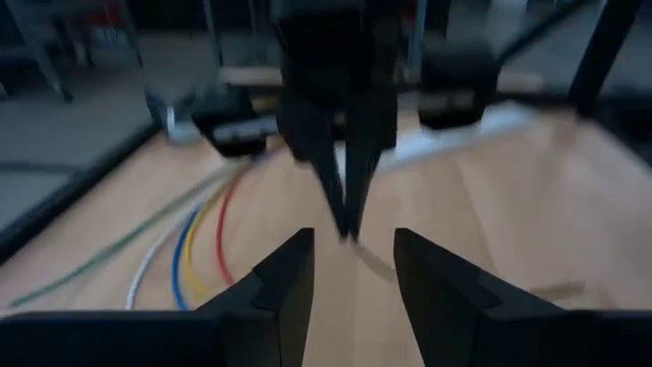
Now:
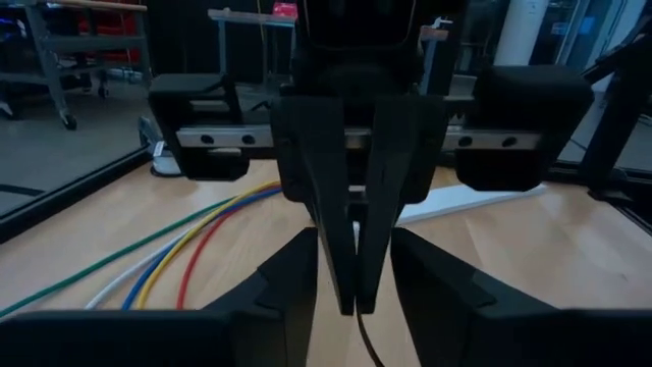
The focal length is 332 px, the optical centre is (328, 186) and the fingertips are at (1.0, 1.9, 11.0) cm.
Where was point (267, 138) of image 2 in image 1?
[274, 127]
